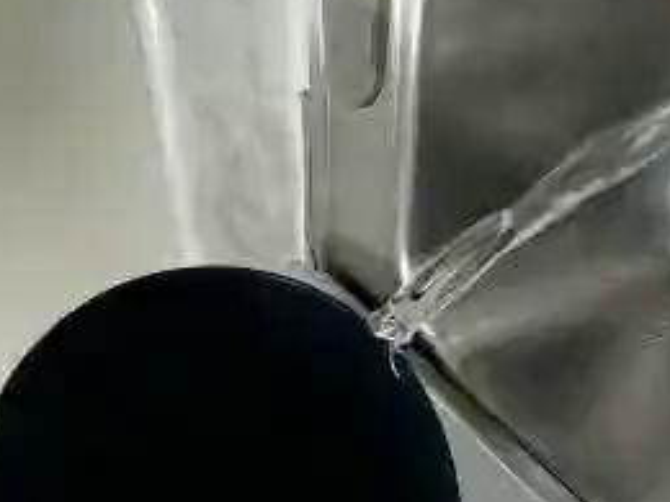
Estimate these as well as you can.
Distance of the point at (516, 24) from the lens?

35.5 cm

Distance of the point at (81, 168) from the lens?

42.2 cm

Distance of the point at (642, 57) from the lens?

39.7 cm

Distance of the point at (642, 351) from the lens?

39.1 cm

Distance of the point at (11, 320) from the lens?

43.4 cm

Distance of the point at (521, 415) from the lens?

34.0 cm

